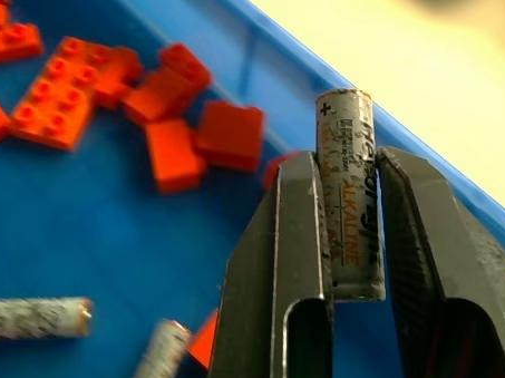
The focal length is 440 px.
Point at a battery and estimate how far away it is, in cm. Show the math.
Pixel: (346, 114)
Edges: (342, 89), (356, 299)
Apparent size = sqrt((356 - 342)^2 + (299 - 89)^2) = 210 px
Actual size ≈ 4.6 cm
Depth = focal length * actual size / apparent size = 440 * 4.6 / 210 = 9.6 cm
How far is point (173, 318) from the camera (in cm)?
17.4
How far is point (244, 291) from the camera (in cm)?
6.1
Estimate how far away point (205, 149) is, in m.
0.203
